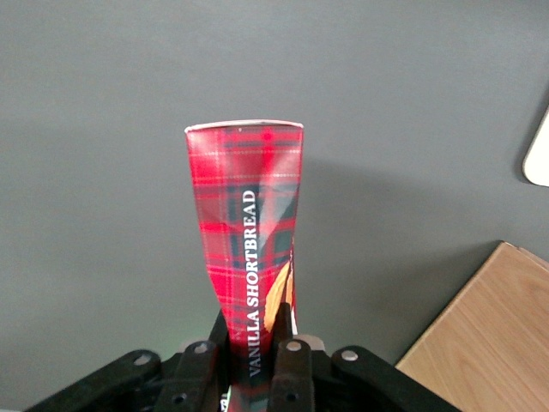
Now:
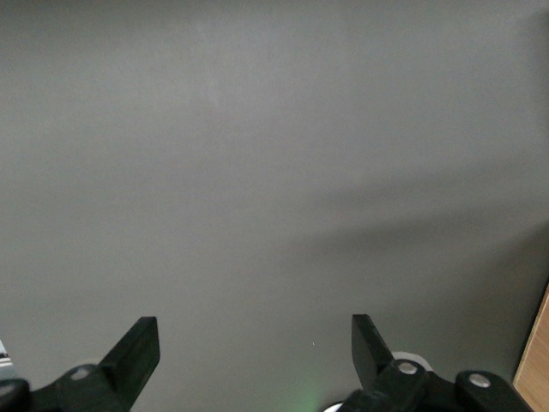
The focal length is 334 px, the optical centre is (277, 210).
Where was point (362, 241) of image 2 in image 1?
[304, 207]
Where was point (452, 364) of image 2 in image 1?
[343, 347]
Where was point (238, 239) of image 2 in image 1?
[177, 161]
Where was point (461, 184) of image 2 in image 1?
[418, 184]
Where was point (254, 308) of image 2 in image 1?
[170, 240]
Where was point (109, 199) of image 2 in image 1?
[31, 58]
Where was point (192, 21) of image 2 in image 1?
out of view
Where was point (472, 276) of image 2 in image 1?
[392, 274]
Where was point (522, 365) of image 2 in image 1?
[401, 362]
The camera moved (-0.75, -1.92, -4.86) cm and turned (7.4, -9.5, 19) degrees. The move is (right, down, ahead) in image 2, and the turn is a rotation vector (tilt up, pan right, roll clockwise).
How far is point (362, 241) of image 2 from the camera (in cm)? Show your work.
Match in image 1: (304, 207)
Lens distortion: small
Without the rotation = (304, 207) rotated by (-7.4, 9.5, -19) degrees = (365, 232)
Disparity in y = 232 − 241 = -9 px, too small to triangulate
Depth ≈ 58.0 cm
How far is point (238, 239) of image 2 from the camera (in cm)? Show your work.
Match in image 1: (177, 161)
Lens distortion: small
Without the rotation = (177, 161) rotated by (-7.4, 9.5, -19) degrees = (231, 230)
Disparity in y = 230 − 239 = -9 px, too small to triangulate
Depth ≈ 59.3 cm
